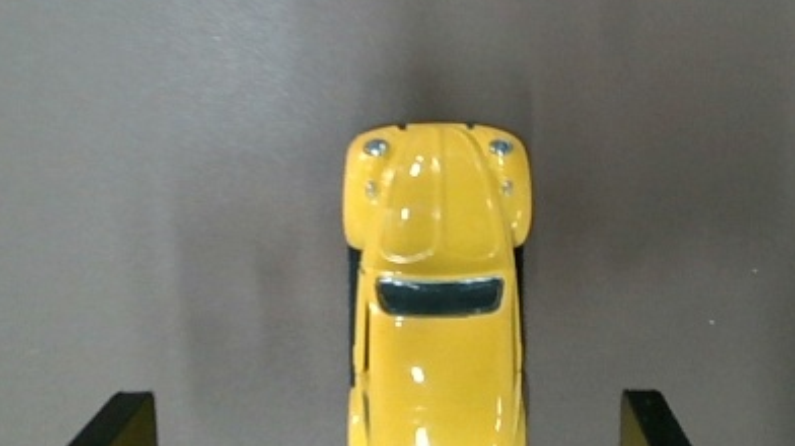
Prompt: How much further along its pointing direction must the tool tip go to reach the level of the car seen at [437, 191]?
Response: That'd be 2.8 centimetres.

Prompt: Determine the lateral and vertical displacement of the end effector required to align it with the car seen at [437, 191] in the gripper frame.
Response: The gripper should go 0.9 centimetres right and 4.0 centimetres up.

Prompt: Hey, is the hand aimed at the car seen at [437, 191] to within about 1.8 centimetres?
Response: Nope.

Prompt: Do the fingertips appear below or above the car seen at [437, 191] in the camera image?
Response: The fingertips appear below the car seen at [437, 191] in the camera image.

